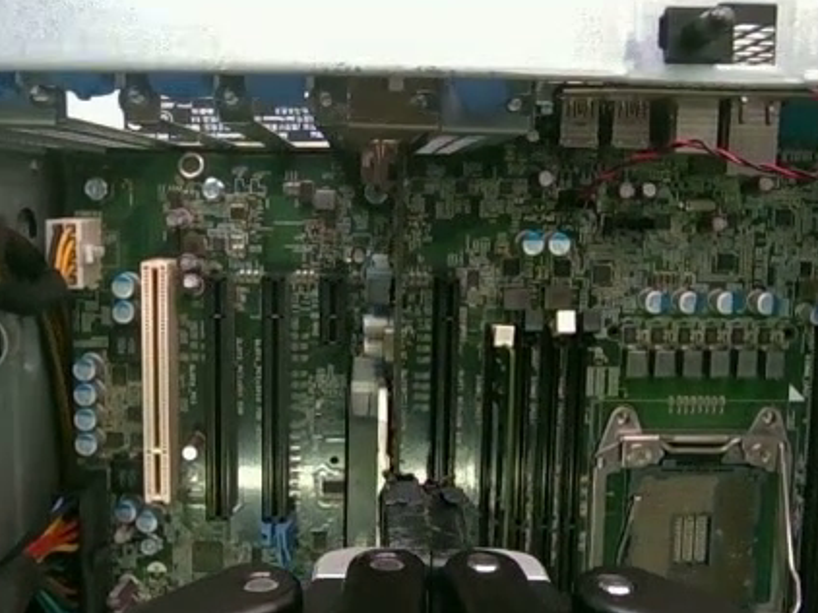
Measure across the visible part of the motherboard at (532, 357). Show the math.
True span ≈ 27.4 cm
Edge pixels: (76, 353), (813, 360)
Span in pixels = sqrt((813 - 76)^2 + (360 - 353)^2) = 737 px
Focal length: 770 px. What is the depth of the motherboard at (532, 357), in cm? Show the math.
Distance from the camera = focal length * true span / span in pixels = 770 * 27.4 / 737 = 28.6 cm
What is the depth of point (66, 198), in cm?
27.3
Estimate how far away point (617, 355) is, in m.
0.283
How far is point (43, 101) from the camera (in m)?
0.163
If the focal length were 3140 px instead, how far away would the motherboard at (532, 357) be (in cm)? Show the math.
Distance from the camera = focal length * true span / span in pixels = 3140 * 27.4 / 737 = 116.7 cm
